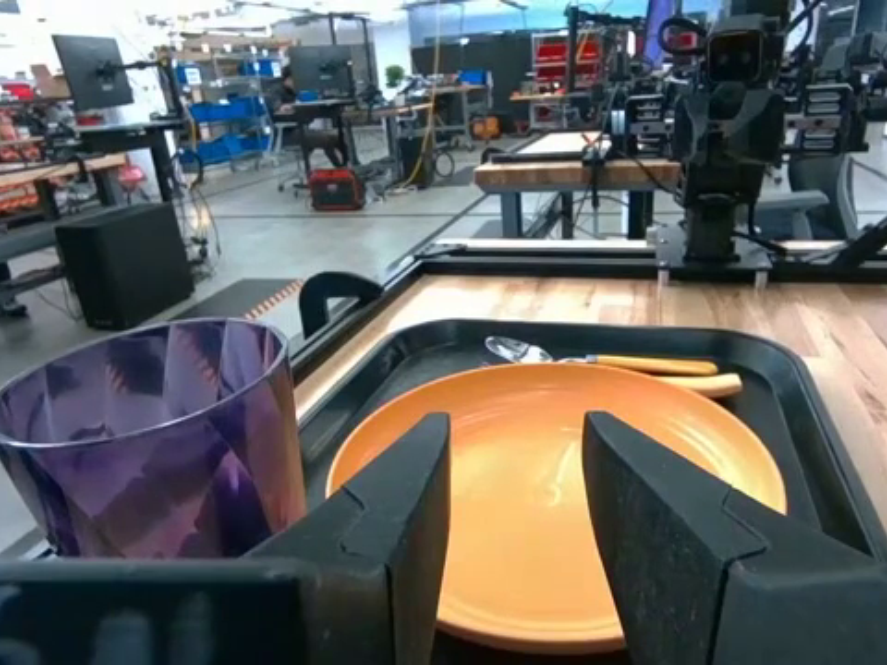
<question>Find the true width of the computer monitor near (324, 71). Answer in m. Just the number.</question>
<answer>0.573</answer>
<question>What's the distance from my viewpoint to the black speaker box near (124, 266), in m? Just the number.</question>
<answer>3.174</answer>
